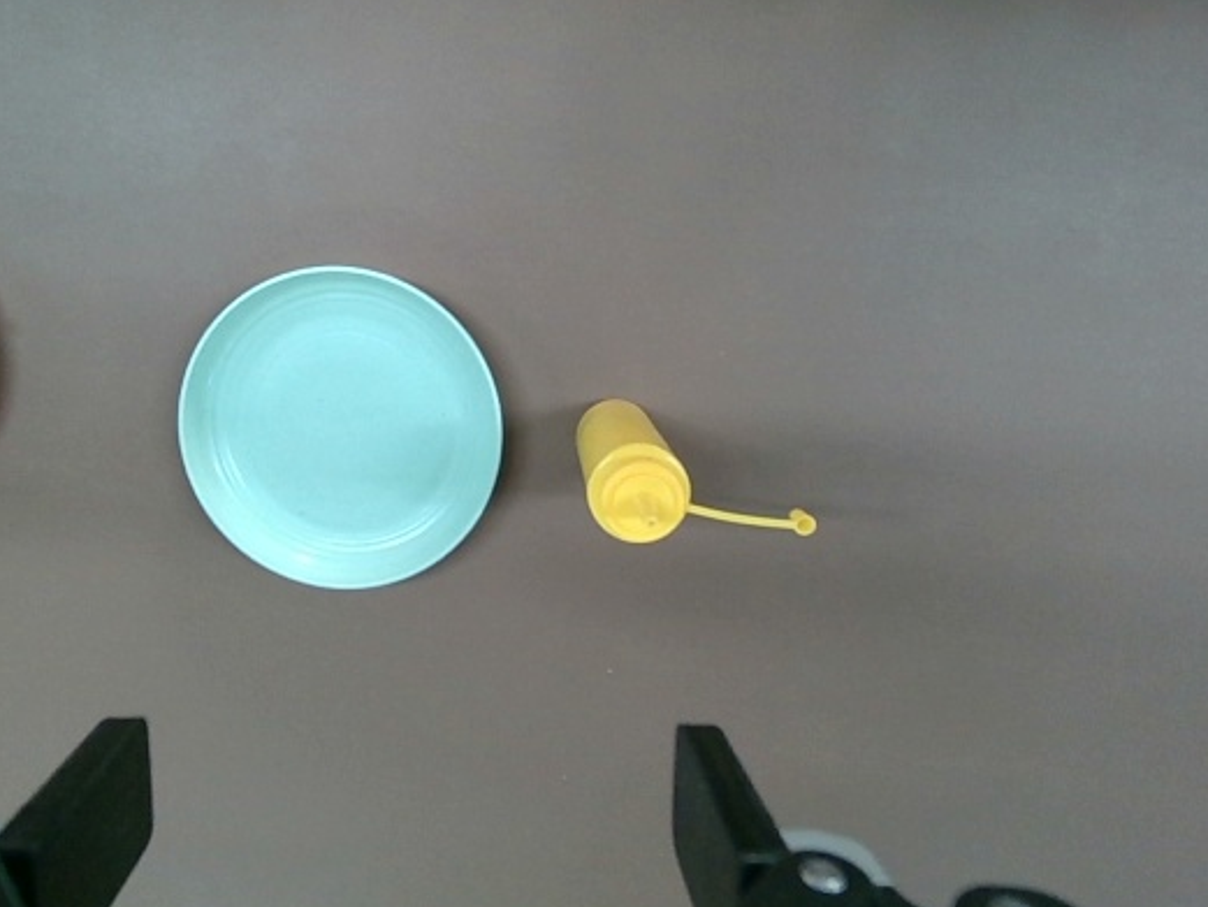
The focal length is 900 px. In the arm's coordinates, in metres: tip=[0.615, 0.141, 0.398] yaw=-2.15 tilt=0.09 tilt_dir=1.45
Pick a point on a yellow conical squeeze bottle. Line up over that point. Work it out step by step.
Yellow conical squeeze bottle: at (636, 476)
Spot straight below the gripper: (508, 412)
Gap right in the image ≈ 0.064 m
Gap up in the image ≈ -0.007 m
Image right, in the arm's axes = (cos(yaw), sin(yaw)) = (cos(-2.15), sin(-2.15)) = (-0.547, -0.837)
Image up, in the arm's axes = (-sin(yaw), cos(yaw)) = (0.837, -0.547)
Move = gap right × image right + gap up × image up = 0.064 × (-0.547, -0.837) + (-0.007) × (0.837, -0.547) = (-0.041, -0.050) m
Target = tip + move = (0.615, 0.141) + (-0.041, -0.050) = (0.574, 0.091) m
Distance to move = √((-0.041)² + (-0.050)²) = 0.065 m
Lined up before the move (within 0.02 m)? 0.065 ≥ 0.02, so no
